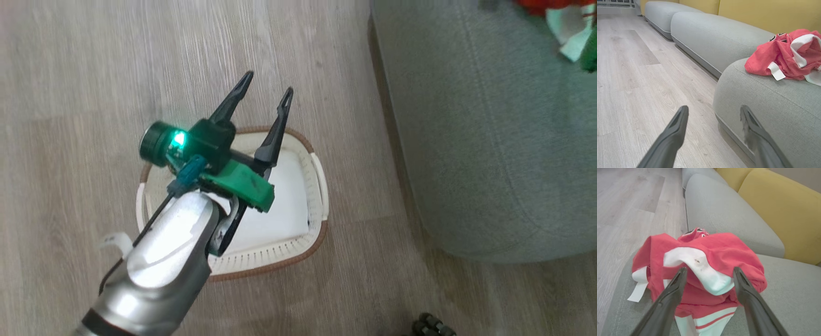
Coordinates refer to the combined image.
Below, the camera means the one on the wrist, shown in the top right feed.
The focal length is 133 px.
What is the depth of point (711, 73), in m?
1.136
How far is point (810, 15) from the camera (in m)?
0.939
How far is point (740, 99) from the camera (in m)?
0.448
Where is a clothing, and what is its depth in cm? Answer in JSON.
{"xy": [788, 54], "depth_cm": 36.4}
